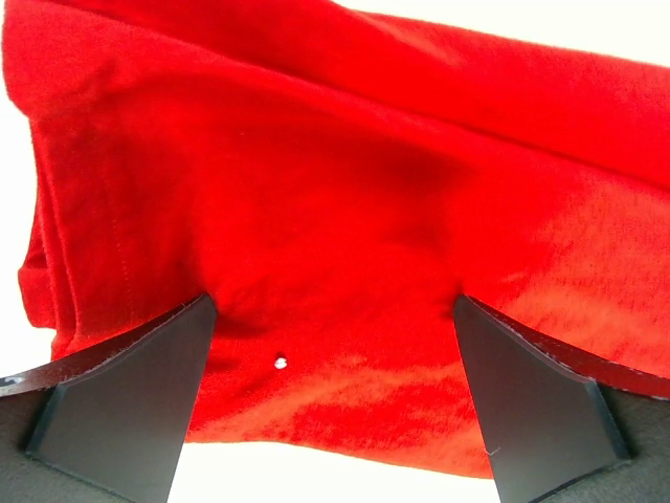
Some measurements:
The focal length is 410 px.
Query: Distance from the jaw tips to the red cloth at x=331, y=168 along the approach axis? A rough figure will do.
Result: 0.03 metres.
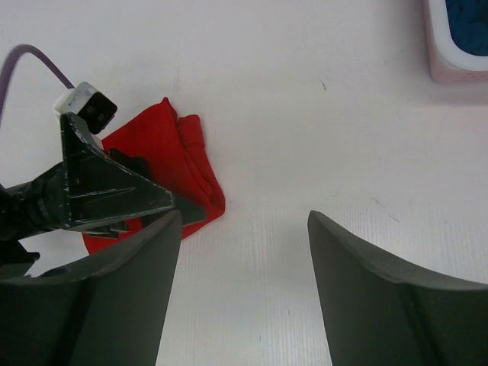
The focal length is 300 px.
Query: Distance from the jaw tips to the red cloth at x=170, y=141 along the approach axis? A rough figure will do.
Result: 0.21 metres.
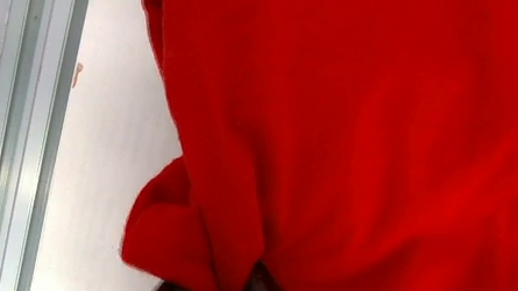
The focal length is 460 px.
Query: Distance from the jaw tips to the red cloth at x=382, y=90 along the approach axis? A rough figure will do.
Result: 0.03 metres.
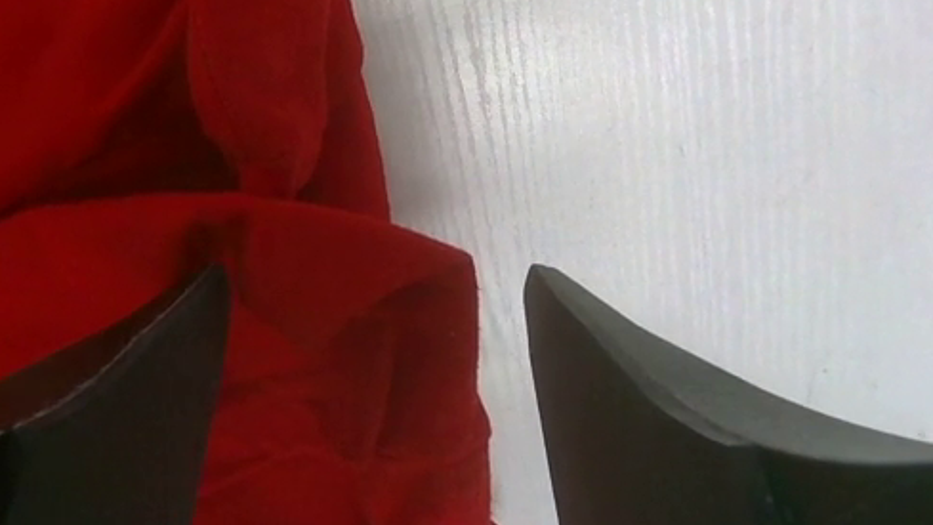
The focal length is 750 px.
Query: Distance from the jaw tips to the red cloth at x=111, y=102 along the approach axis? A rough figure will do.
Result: 0.04 metres.
